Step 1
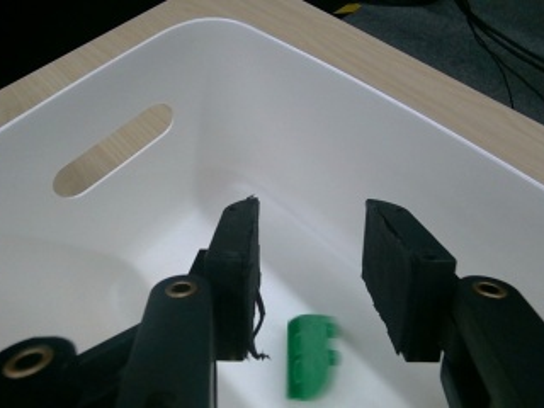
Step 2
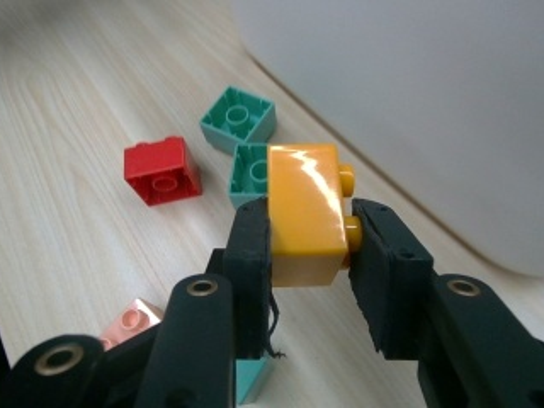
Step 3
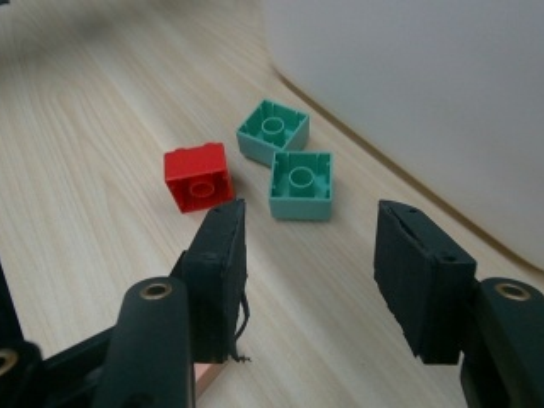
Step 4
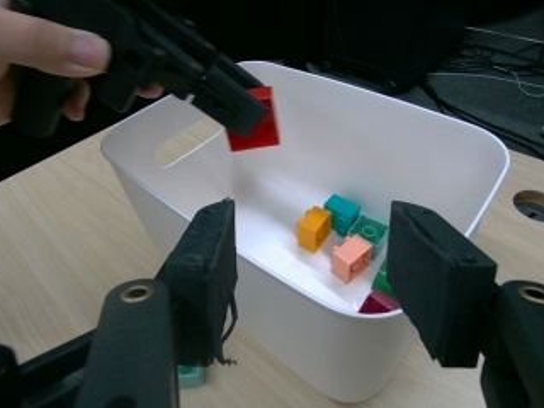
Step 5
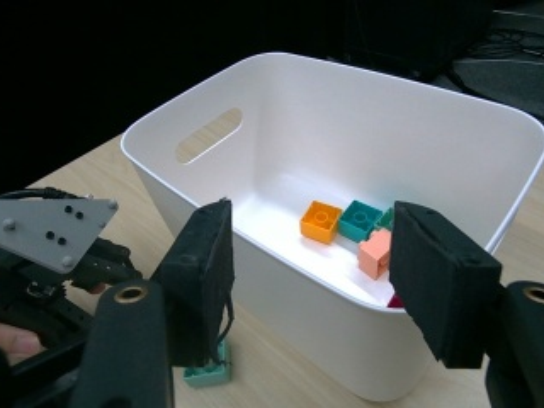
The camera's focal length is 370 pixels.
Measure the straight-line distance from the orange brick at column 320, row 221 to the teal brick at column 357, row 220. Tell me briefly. It comes to 36 mm.
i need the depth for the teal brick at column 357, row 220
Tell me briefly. Depth: 356 mm.
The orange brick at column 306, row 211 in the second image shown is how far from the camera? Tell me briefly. Roughly 96 mm.
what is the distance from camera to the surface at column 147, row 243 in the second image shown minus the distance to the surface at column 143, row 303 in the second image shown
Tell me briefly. It's 33 mm farther away.
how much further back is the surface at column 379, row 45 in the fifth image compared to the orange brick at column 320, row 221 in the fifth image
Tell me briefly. 1414 mm behind.
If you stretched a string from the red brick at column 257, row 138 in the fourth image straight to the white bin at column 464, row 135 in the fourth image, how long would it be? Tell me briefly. It's about 152 mm.
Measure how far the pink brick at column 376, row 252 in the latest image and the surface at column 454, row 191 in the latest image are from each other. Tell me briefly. Roughly 82 mm in a straight line.
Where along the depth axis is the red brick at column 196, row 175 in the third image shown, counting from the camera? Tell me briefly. 186 mm, roughly.
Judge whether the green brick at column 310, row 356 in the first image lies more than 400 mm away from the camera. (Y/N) N
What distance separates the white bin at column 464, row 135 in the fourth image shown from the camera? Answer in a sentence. The camera is 261 mm from the white bin at column 464, row 135 in the fourth image shown.
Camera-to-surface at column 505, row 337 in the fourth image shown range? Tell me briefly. Its depth is about 62 mm.
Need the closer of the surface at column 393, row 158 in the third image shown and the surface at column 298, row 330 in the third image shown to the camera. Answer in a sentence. I'd say the surface at column 298, row 330 in the third image shown.
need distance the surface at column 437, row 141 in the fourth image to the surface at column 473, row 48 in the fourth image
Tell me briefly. Best guess: 2268 mm.
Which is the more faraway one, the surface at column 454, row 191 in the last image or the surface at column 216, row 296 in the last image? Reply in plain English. The surface at column 454, row 191 in the last image, I'd say.
